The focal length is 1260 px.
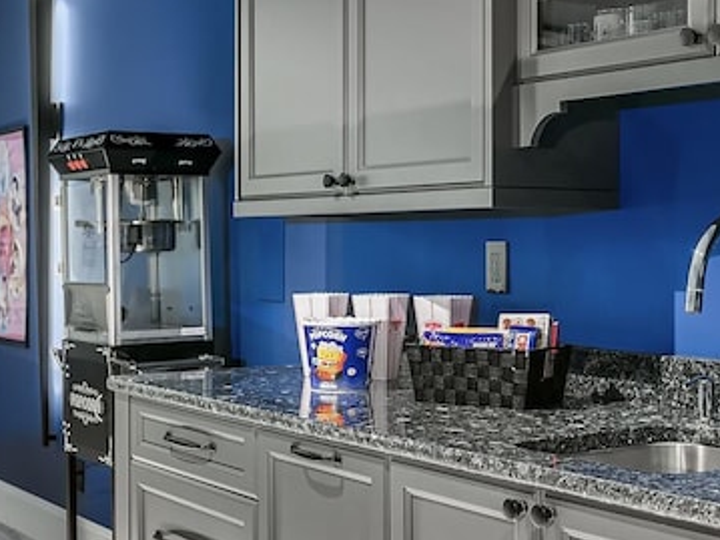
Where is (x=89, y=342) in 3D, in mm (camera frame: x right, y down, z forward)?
(-869, 232, 4152)

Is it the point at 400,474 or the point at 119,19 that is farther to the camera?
the point at 119,19

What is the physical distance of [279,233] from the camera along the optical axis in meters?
4.01

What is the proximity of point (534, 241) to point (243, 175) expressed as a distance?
851 millimetres

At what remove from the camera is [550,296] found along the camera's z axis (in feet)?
9.72

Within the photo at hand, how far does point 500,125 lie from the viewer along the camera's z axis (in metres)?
2.55

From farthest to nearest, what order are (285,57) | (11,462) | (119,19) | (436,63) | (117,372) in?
(11,462), (119,19), (117,372), (285,57), (436,63)

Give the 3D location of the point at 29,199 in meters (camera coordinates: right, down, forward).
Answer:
(-1.46, -0.31, 5.73)

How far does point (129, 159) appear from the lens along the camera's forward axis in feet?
13.1

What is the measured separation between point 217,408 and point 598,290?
0.90 meters

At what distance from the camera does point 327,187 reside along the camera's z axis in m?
3.04

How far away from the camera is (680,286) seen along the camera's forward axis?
2612 mm

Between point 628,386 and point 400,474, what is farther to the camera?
point 628,386

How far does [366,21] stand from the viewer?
291cm

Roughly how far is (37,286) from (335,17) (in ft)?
9.84

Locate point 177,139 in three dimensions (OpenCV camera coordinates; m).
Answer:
(-0.58, -0.42, 4.08)

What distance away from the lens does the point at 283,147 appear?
3.23m

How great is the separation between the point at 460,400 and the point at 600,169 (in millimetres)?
590

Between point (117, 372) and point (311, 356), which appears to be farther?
point (117, 372)

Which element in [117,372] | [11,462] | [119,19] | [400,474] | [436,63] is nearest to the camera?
[400,474]

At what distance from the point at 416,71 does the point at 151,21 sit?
2129 millimetres

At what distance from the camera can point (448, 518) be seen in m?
2.17

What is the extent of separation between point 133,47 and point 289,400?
93.4 inches
